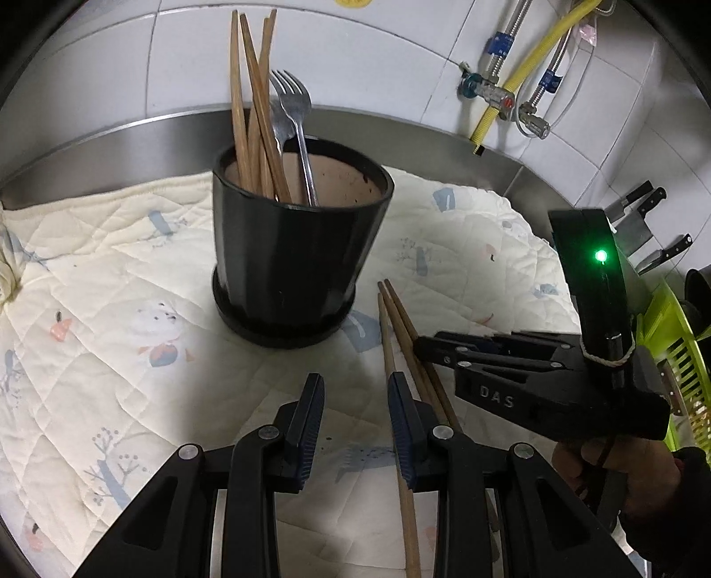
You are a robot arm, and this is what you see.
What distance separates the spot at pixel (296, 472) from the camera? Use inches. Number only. 3
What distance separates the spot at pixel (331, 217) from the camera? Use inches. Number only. 4
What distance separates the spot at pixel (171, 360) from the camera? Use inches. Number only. 6
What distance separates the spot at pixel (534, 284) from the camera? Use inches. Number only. 13
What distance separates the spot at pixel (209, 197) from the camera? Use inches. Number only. 9
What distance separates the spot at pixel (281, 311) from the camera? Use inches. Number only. 6
